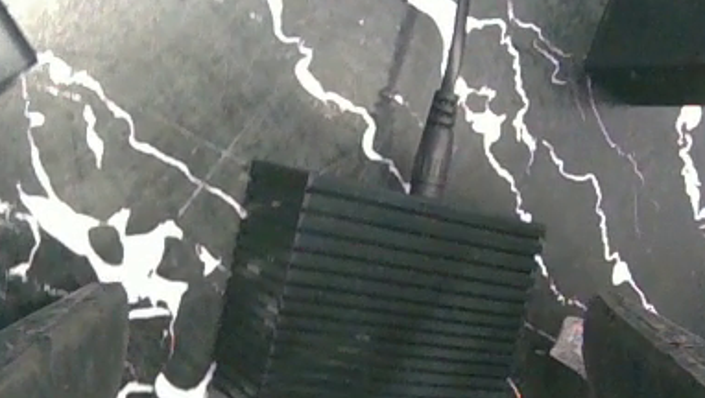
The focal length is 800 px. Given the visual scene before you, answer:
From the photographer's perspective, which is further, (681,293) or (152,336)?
(681,293)

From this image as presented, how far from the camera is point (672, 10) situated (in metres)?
0.207

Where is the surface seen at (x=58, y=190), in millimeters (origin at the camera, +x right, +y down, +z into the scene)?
(-59, -2, 162)

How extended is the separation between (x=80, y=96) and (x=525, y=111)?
11.6cm

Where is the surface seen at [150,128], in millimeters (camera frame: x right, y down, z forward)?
(-43, -15, 169)

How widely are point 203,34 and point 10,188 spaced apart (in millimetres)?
51

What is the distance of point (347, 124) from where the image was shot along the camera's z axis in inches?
7.56

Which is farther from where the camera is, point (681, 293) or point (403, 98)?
point (681, 293)

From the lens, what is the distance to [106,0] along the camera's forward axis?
0.162 m

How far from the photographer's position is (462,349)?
184mm

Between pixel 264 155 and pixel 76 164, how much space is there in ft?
0.135

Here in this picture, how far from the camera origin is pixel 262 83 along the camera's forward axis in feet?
0.593

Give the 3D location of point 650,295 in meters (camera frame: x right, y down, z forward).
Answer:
(0.094, 0.031, 0.250)

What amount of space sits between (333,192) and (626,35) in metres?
0.105

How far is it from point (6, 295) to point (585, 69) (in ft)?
0.528

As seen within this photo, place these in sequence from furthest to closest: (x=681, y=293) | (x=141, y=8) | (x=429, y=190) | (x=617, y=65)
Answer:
(x=681, y=293) > (x=617, y=65) > (x=429, y=190) > (x=141, y=8)

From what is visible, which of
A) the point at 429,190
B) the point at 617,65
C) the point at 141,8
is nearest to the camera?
the point at 141,8

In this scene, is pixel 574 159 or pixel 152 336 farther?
pixel 574 159

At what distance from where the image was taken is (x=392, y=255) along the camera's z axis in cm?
17.2

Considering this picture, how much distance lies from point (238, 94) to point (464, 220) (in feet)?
0.188

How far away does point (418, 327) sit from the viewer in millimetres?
177

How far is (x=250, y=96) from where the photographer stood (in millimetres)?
179

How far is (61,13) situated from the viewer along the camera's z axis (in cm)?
15.9
